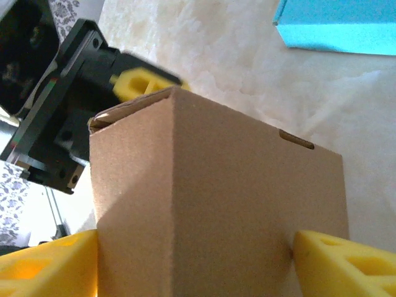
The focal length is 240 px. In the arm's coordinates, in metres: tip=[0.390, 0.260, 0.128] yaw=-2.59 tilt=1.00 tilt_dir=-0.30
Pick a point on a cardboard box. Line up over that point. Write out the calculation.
Cardboard box: at (216, 211)
Going straight down, the gripper lands at: (199, 243)
Error right in the picture: about 0.020 m
Error up in the picture: about 0.012 m
Picture right, in the arm's axes = (cos(yaw), sin(yaw)) = (cos(-2.59), sin(-2.59)) = (-0.852, -0.524)
Picture up, in the arm's axes = (-sin(yaw), cos(yaw)) = (0.524, -0.852)
Move = error right * picture right + error up * picture up = 0.020 * (-0.852, -0.524) + 0.012 * (0.524, -0.852) = (-0.011, -0.021) m
New position = tip + move = (0.390, 0.260) + (-0.011, -0.021) = (0.379, 0.239) m
Length of the move = sqrt((-0.011)^2 + (-0.021)^2) = 0.024 m
Lined up already (within 0.02 m)? 0.024 >= 0.02, so no
